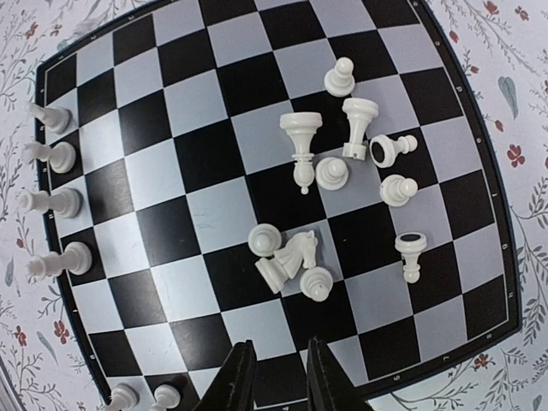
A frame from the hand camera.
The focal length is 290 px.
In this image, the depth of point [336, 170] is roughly 5.2 in.
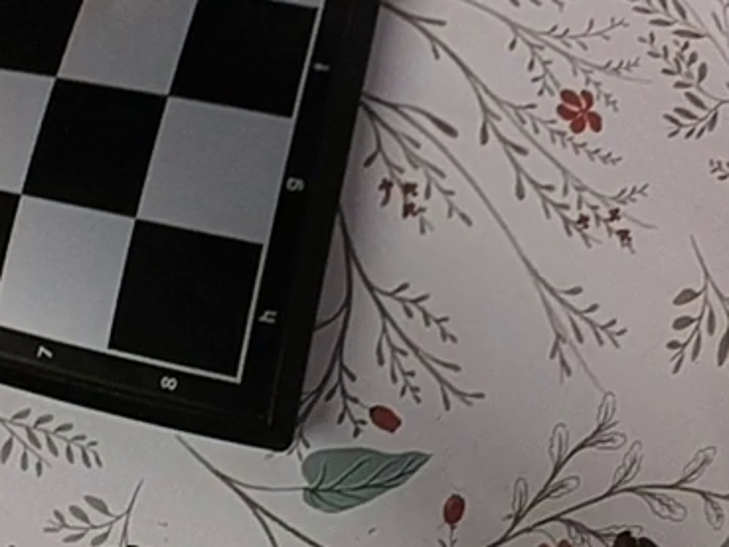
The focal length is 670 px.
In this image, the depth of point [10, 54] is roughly 6.1 in.
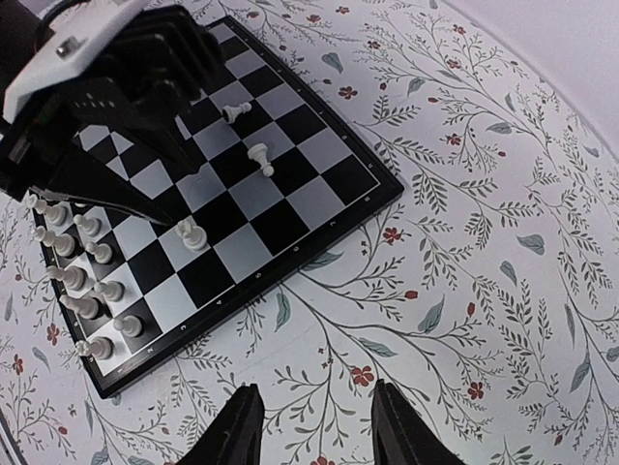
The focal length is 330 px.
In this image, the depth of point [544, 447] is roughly 7.3 in.
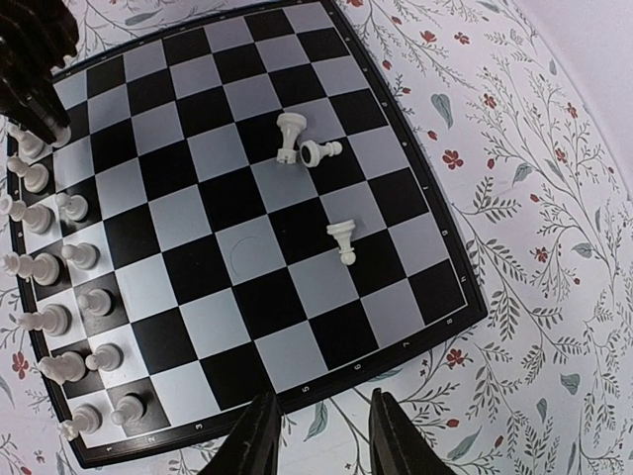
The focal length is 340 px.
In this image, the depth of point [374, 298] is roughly 7.4 in.
